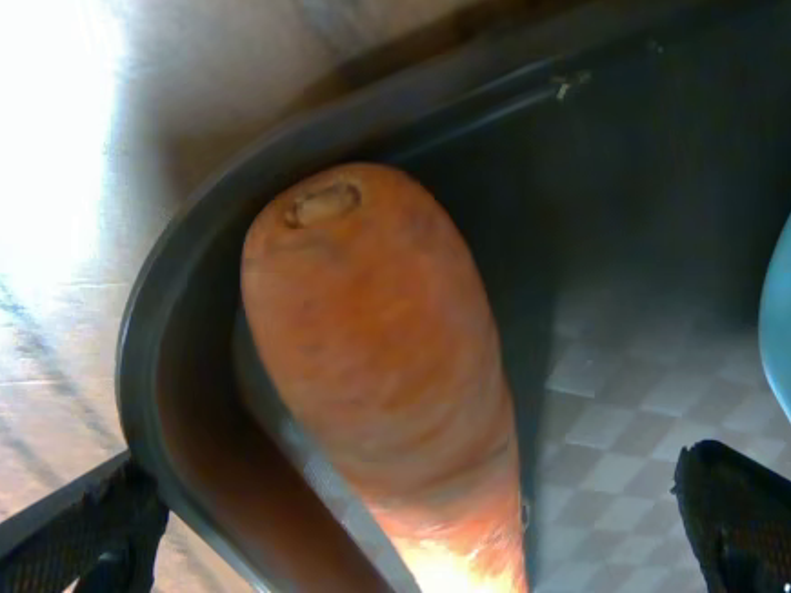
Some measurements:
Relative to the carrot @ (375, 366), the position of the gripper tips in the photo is lower.
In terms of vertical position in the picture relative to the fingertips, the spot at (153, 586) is further down.
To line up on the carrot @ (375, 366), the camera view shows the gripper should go up.
